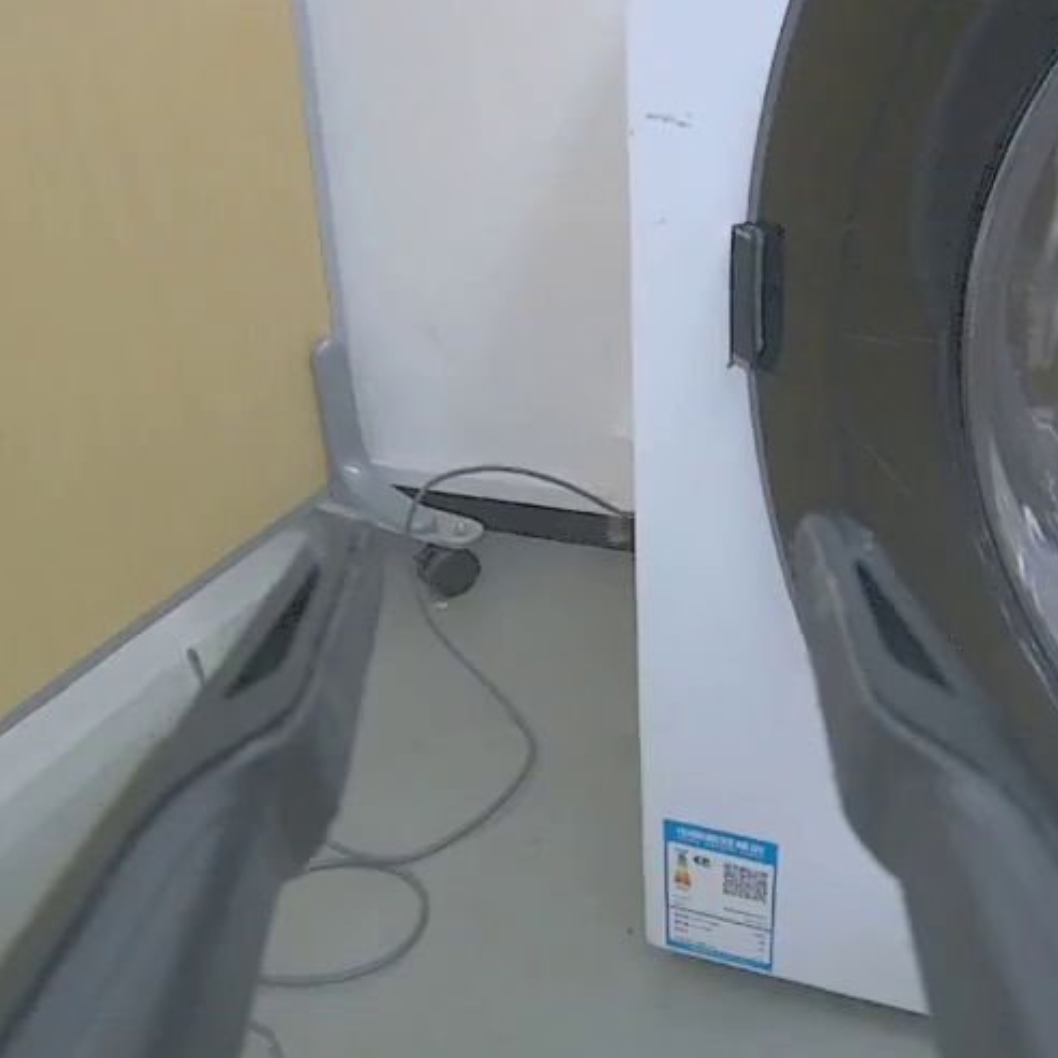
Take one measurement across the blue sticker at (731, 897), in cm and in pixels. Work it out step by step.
True size ≈ 6.7 cm
Endpoints: (666, 892), (775, 901)
Apparent size = √((775 - 666)² + (901 - 892)²) = 109 px
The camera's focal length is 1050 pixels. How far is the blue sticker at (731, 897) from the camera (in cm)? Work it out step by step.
Depth = focal length × true size / apparent size = 1050 × 6.7 / 109 = 64.5 cm
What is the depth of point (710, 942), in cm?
65.7
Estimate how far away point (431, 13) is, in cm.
99.6
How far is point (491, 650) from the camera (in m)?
1.04
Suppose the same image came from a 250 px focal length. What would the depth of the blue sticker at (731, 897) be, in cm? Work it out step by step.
Depth = focal length × true size / apparent size = 250 × 6.7 / 109 = 15.4 cm
